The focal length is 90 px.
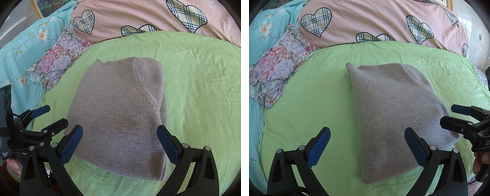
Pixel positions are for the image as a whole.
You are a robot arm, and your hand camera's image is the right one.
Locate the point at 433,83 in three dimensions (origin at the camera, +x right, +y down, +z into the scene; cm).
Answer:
(25.8, -6.1, 30.6)

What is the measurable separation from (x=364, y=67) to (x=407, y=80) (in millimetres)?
148

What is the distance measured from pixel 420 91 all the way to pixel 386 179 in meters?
0.20

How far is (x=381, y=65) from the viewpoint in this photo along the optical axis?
0.939 ft

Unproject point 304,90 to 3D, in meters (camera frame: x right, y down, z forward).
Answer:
(-0.234, -0.028, 0.275)

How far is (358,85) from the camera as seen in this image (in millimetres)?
206

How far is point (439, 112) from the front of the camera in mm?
162

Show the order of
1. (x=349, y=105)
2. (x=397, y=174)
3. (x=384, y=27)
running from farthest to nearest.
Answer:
(x=384, y=27) → (x=349, y=105) → (x=397, y=174)

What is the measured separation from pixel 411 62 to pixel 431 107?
10.95 inches

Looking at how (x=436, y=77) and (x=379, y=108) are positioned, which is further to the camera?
(x=436, y=77)

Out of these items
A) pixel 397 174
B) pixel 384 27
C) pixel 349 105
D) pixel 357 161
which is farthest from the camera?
pixel 384 27

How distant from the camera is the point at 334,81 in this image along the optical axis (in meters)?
0.29

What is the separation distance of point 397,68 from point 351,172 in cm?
28.6

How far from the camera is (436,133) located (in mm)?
141

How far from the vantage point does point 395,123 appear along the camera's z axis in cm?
14.8

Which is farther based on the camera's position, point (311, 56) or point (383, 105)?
point (311, 56)

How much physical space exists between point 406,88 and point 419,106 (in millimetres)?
54

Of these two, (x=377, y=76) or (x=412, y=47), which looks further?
(x=412, y=47)

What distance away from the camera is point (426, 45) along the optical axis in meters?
0.47

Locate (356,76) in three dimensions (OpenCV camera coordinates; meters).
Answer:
(-0.032, -0.055, 0.230)

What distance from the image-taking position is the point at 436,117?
155mm

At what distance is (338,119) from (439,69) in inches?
19.11

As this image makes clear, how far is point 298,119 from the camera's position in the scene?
0.672ft
